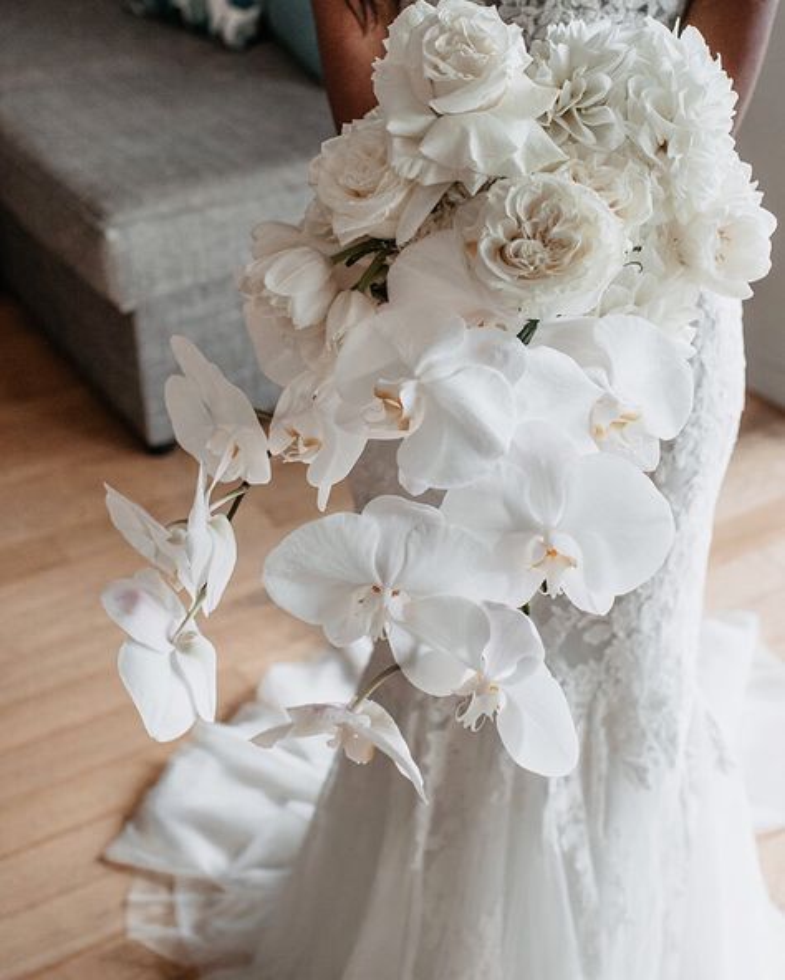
I want to know how far the floral petal at (x=616, y=525) is from the white rose at (x=542, y=244). Measure in inches. A rough figure will do.
Answer:
5 in.
Check: the floral petal at (x=616, y=525) nearer than 55 in to camera?
Answer:
Yep.
If I'm looking through this camera, how far away is the white orchid bloom at (x=385, y=576) (inches)? A rough figure will do.
Answer:
35 in.
How far back from the lens is pixel (x=447, y=305) (inches)? A rough figure will do.
Answer:
36 in.
Where along the depth axis is the white rose at (x=542, y=244), counting from the camera (inches)? A rough figure will do.
Answer:
36 in.
For this image, determine the depth of pixel (x=601, y=108). Measure in inches. A rough figure will do.
Answer:
37 in.
How far is pixel (x=656, y=55) from where the picture was taken (inches)? A rough figure will do.
Answer:
38 in.
